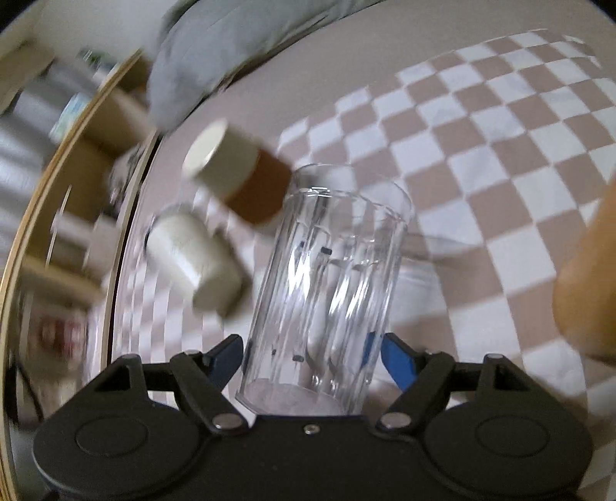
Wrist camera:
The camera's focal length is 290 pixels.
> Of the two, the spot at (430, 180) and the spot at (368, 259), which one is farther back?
spot at (430, 180)
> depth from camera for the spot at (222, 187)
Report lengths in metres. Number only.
0.221
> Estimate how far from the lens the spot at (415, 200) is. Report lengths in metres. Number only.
0.206
